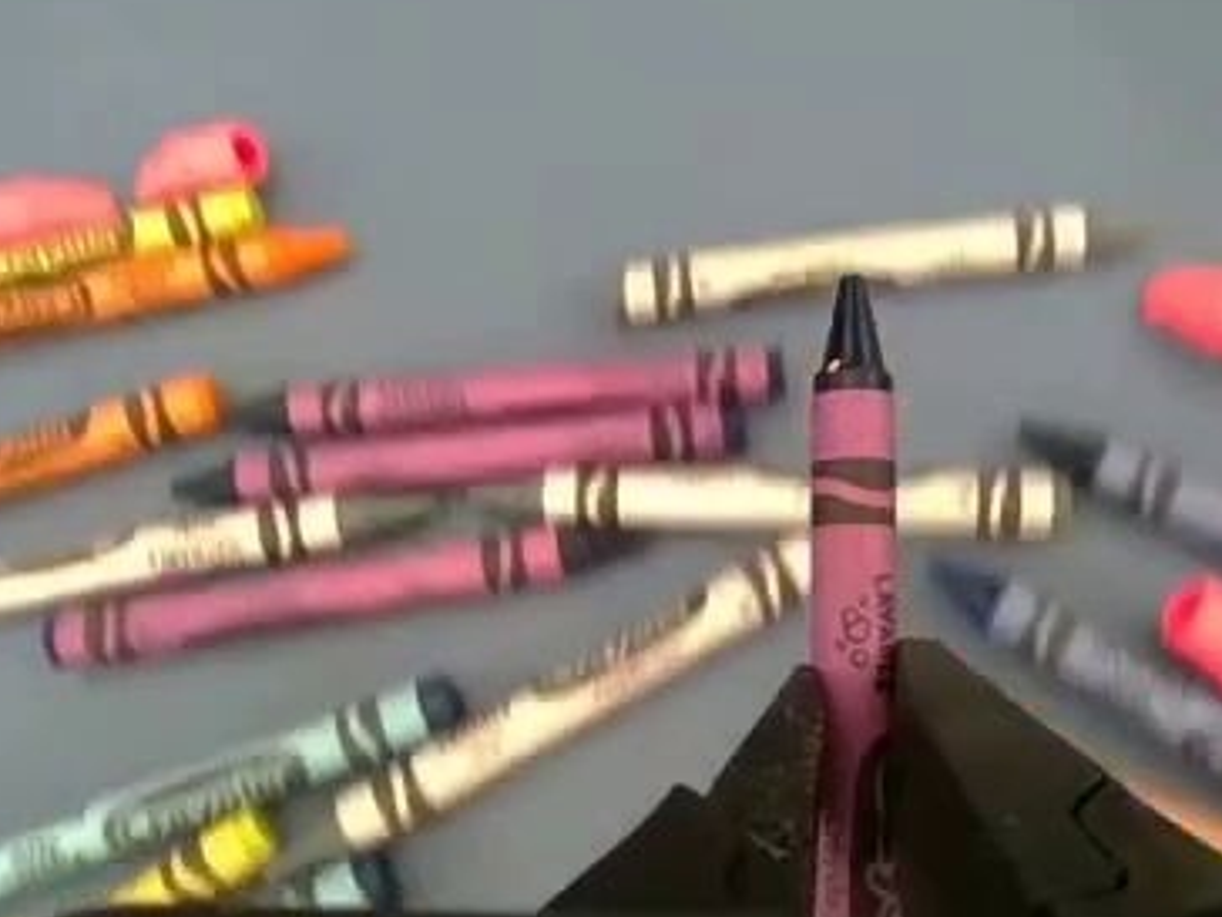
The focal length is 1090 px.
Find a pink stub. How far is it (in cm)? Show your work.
Position in the image: (209, 159)
Opposite edges: (138, 171), (267, 148)
Size in the image = √((267 - 138)² + (171 - 148)²) = 131 px
Actual size ≈ 2.3 cm
Distance = focal length × actual size / size in the image = 1090 × 2.3 / 131 = 19.1 cm
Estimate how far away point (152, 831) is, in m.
0.151
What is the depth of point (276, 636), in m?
0.165
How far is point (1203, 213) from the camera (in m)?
0.186
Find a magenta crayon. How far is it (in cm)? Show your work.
Position in the image: (156, 623)
Opposite edges: (44, 644), (632, 539)
Size in the image = √((632 - 44)² + (644 - 539)²) = 597 px
Actual size ≈ 8.9 cm
Distance = focal length × actual size / size in the image = 1090 × 8.9 / 597 = 16.2 cm
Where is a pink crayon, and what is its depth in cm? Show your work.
Position in the image: (703, 377)
Opposite edges: (233, 416), (782, 373)
Size in the image = √((782 - 233)² + (416 - 373)²) = 551 px
Actual size ≈ 8.9 cm
Distance = focal length × actual size / size in the image = 1090 × 8.9 / 551 = 17.6 cm
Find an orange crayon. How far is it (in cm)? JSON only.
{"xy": [166, 414], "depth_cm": 17.5}
